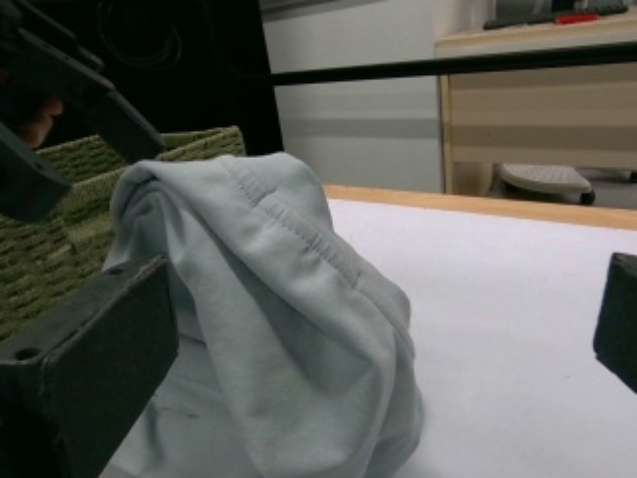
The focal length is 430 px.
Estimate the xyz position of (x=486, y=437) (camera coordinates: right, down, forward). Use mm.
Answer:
(93, 109, 232)

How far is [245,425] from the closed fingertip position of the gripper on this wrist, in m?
0.08

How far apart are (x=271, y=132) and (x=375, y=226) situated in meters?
1.22

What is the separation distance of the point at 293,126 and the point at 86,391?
1.86 meters

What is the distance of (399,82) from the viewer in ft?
5.01

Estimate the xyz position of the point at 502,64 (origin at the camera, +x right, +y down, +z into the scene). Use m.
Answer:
(0.461, -0.436, 1.049)

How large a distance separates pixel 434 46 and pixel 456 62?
35.1 cm

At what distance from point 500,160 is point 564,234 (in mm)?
1186

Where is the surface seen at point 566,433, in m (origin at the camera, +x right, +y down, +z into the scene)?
(0.134, 0.105, 0.224)

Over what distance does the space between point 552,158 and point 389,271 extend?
1.24m

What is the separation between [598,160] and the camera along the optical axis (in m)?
1.29

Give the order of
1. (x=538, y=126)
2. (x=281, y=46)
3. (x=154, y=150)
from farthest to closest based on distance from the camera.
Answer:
(x=281, y=46)
(x=538, y=126)
(x=154, y=150)

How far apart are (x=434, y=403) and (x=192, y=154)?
0.37 m

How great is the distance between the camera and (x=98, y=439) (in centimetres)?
6.7

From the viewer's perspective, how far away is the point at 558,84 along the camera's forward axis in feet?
4.14

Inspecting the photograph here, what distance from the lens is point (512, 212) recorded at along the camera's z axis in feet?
1.58

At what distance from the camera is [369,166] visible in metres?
1.74

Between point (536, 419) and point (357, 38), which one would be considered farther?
point (357, 38)

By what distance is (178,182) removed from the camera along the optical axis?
0.505 ft

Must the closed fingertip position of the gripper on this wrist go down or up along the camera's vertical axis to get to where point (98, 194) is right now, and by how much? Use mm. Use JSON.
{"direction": "up", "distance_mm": 48}

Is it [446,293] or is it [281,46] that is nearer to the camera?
[446,293]

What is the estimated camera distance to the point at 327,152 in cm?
181.8

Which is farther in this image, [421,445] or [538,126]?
[538,126]

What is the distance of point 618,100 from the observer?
3.887ft

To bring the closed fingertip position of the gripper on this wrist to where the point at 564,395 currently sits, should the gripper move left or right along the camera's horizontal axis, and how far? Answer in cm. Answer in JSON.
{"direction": "right", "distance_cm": 12.9}

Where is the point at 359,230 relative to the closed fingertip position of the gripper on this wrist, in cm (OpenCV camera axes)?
(3.1, -1.7, 38.2)

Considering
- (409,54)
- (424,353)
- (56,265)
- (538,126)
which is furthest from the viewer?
(409,54)
